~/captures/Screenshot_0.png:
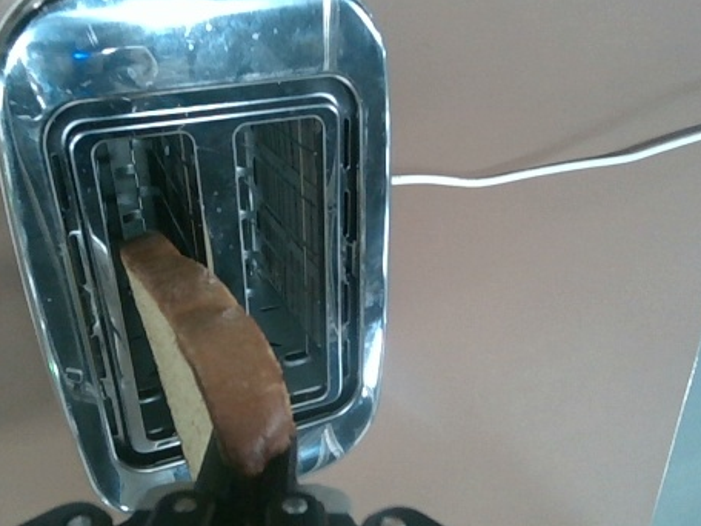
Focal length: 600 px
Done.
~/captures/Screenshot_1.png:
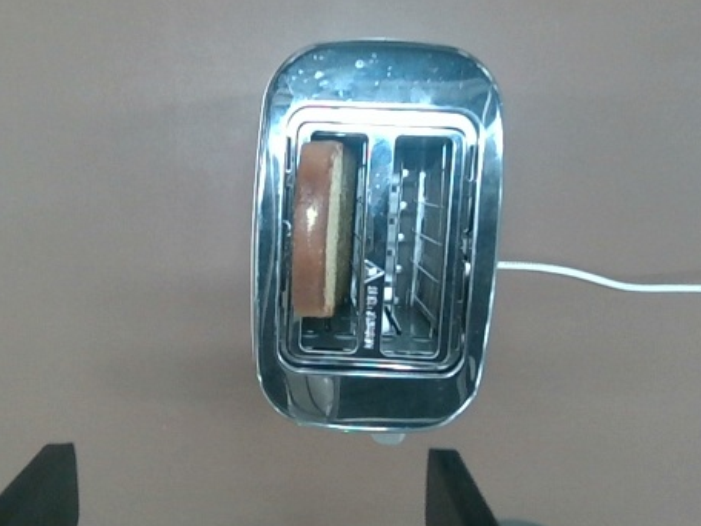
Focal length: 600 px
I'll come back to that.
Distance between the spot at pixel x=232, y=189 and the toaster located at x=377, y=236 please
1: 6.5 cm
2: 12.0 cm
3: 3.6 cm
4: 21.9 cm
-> 4
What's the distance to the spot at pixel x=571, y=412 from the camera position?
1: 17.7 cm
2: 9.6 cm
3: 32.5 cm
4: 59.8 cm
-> 4
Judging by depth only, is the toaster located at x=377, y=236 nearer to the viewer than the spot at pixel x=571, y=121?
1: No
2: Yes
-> 2
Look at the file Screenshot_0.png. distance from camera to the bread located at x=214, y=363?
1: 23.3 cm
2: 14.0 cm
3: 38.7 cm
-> 2
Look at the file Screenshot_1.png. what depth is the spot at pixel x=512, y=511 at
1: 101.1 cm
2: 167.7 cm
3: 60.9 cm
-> 3
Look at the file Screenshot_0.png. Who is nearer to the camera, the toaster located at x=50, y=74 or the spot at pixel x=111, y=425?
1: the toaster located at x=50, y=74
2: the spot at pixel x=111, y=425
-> 1
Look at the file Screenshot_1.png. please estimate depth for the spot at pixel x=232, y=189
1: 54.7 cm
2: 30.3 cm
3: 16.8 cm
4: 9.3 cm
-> 1
